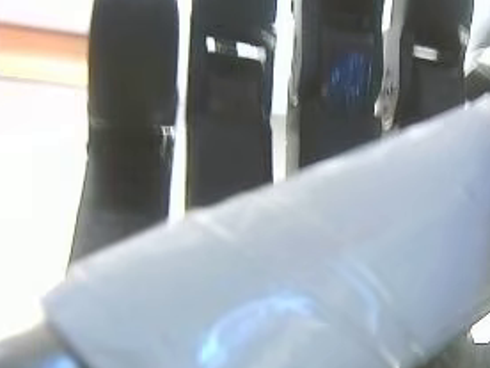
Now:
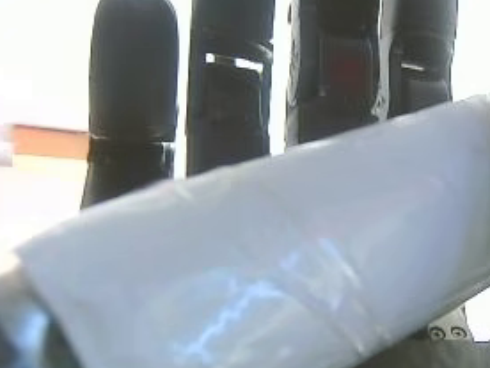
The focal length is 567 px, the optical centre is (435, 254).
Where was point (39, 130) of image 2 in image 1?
[22, 30]
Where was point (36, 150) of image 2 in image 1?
[18, 49]
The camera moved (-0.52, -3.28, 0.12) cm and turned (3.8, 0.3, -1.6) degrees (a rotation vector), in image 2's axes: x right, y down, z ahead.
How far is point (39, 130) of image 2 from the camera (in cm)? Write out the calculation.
In image 1: (22, 30)
Lens distortion: too large to triangulate
Depth by eye ≈ 24.4 cm
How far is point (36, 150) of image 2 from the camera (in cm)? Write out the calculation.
In image 1: (18, 49)
Lens distortion: too large to triangulate
Depth by eye ≈ 24.5 cm
